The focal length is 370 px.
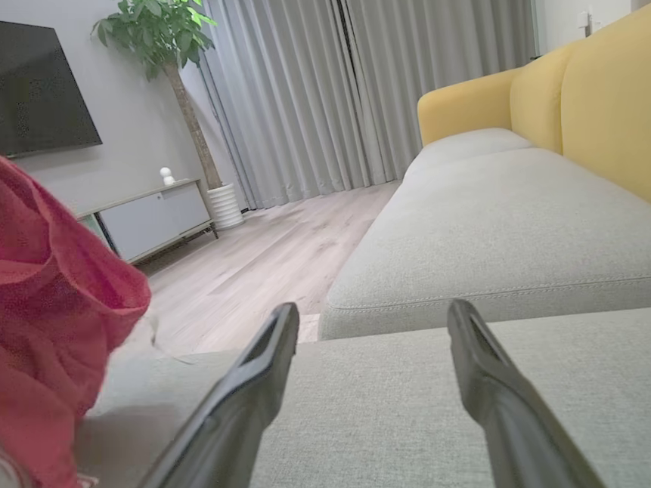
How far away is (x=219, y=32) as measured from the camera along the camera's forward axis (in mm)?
3680

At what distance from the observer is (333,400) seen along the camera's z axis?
27.6 centimetres

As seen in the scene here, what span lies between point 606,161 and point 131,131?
10.038ft

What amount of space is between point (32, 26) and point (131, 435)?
2916mm

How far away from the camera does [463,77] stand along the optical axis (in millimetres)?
3116

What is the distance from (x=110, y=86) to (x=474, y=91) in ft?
8.221

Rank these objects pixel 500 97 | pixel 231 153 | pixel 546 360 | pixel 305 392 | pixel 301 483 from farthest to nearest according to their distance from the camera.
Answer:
pixel 231 153, pixel 500 97, pixel 305 392, pixel 546 360, pixel 301 483

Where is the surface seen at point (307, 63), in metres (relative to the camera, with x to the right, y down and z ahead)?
(-0.148, -1.599, 3.521)

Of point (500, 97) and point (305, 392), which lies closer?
point (305, 392)

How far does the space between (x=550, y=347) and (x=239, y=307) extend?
1433 millimetres

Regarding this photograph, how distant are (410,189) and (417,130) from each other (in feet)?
8.164

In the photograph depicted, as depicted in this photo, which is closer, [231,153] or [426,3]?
[426,3]

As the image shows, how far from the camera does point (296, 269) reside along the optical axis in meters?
1.855

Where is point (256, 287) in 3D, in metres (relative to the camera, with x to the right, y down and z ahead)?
(-0.313, 0.203, 1.752)

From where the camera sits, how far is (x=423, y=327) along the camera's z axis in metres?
0.489

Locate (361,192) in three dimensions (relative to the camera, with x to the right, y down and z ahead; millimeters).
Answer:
(332, -461, 3410)

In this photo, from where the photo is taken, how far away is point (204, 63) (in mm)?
3811

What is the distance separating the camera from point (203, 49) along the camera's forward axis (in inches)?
121.10

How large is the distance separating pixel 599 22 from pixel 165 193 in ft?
8.543

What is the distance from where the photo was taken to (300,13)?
340.9cm

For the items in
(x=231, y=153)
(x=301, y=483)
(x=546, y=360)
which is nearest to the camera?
(x=301, y=483)

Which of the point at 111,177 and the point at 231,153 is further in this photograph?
the point at 231,153

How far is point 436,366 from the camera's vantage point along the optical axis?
0.928 feet
